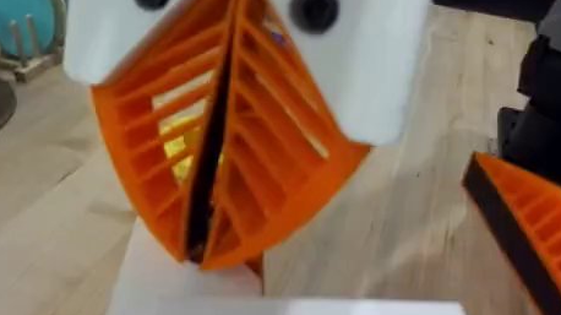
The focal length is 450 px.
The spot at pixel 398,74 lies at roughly 10.8 centimeters from the camera.
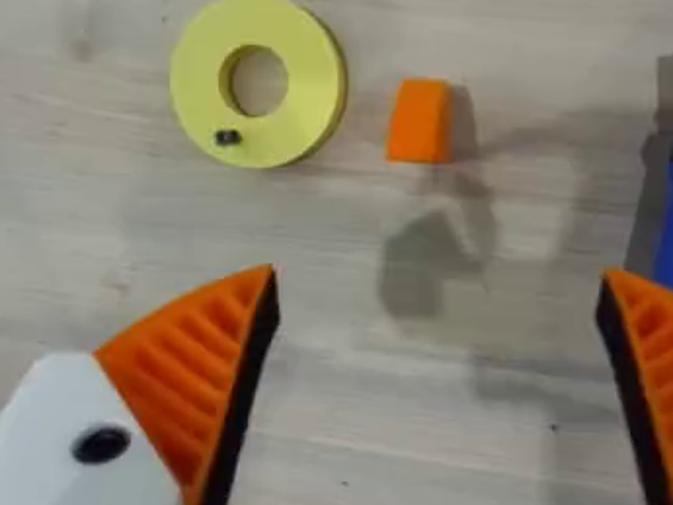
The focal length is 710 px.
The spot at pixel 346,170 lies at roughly 38.3 centimeters from the camera.
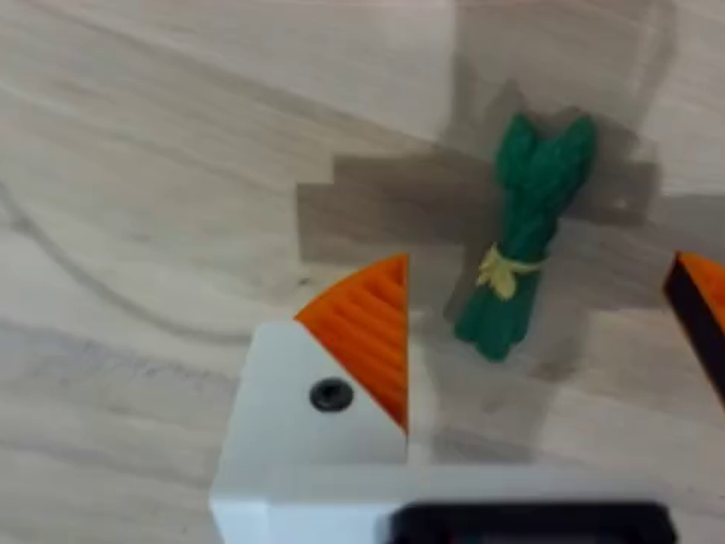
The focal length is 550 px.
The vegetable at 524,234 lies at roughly 20.7 centimeters from the camera.
